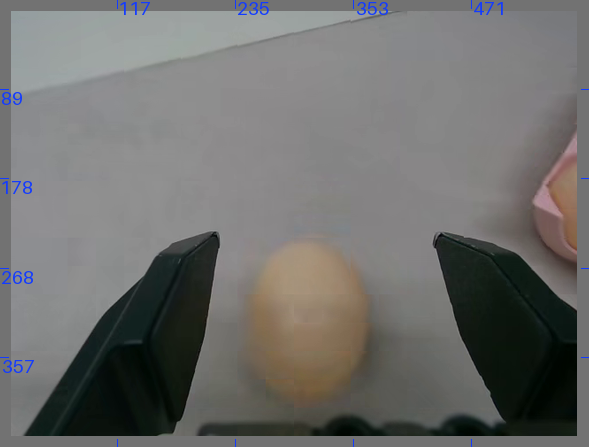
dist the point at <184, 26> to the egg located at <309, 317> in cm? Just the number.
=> 23.1
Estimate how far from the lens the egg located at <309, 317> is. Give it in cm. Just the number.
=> 10.5
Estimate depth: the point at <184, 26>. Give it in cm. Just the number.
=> 24.1
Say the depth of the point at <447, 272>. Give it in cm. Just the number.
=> 9.4
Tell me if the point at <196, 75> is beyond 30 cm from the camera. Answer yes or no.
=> No
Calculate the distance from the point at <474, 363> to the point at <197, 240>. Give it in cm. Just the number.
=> 7.4
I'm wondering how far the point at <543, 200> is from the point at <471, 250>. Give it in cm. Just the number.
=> 8.0
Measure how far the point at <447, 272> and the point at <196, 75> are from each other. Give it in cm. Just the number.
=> 19.0
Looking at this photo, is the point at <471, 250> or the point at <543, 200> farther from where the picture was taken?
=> point at <543, 200>
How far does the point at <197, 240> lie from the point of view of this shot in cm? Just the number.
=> 9.1
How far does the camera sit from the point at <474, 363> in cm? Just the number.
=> 8.0
